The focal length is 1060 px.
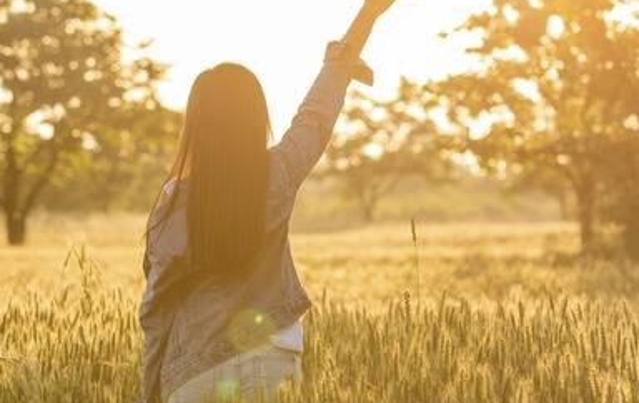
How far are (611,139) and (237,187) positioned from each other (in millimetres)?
24541

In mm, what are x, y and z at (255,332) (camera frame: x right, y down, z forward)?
(-278, 568, 4625)

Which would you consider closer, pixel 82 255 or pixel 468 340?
pixel 468 340

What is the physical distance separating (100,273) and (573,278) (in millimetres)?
9188

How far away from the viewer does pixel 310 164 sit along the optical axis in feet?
14.9

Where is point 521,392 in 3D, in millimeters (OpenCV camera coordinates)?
(818, 770, 4308)

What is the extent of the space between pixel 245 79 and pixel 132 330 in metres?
2.64

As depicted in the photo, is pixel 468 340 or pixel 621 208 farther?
pixel 621 208

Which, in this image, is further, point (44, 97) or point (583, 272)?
point (44, 97)

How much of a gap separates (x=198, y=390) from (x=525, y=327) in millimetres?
1957

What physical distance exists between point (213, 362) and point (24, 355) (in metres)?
1.70

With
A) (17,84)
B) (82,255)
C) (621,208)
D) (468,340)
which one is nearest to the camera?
(468,340)

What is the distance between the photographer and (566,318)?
5.63 m

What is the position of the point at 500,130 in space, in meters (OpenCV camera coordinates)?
(4.78, -1.87, 28.05)

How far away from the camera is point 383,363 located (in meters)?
4.88

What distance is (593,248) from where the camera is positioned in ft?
87.9

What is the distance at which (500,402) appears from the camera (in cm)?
428

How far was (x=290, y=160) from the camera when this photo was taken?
4.50 metres

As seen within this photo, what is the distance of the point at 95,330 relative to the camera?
6144 mm

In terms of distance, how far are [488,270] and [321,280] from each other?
3199 mm

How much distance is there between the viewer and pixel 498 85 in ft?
83.1

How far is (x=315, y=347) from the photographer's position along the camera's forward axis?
5.82 m

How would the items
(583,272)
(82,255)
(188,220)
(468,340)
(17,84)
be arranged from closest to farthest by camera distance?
(188,220) < (468,340) < (82,255) < (583,272) < (17,84)
